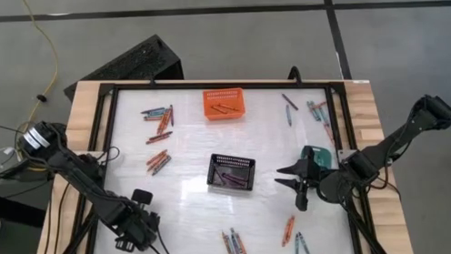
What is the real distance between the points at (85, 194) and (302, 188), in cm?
55.5
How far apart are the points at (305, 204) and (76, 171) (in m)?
0.580
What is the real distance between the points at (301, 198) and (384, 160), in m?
0.221
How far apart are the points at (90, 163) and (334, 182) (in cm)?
70.1
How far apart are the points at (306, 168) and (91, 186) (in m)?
0.531
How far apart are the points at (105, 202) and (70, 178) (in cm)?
10.2
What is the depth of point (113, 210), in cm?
71.3
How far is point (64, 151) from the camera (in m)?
0.655
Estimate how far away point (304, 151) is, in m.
0.828
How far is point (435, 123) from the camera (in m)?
0.694
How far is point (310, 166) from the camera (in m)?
0.754
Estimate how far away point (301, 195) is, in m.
0.766
